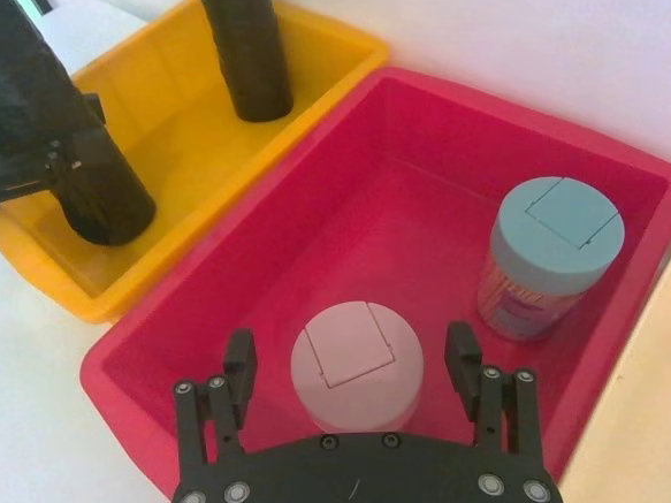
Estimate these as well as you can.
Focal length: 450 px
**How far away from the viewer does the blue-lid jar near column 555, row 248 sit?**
18.0 centimetres, roughly.

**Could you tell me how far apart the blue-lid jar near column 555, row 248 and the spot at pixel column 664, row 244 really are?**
About 5.3 centimetres.

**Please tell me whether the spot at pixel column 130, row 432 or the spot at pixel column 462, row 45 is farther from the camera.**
It's the spot at pixel column 462, row 45.

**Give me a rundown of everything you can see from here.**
You are looking down into a red bin holding two round-lidded containers, one with a pink lid between your black gripper fingers and one with a pale blue lid off to the right. A yellow bin sits beside it on the left, with dark, black cylindrical shapes reaching into it. The bins rest on a light surface next to a pale wall.

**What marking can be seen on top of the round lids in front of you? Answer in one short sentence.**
Each lid has the outline of a rectangular flap on its top.

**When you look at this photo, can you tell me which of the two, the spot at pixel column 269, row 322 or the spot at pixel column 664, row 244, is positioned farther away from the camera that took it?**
I think the spot at pixel column 269, row 322.

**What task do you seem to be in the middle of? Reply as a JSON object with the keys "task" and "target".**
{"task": "picking up or placing a container in the red bin", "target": "the container with the pink lid"}

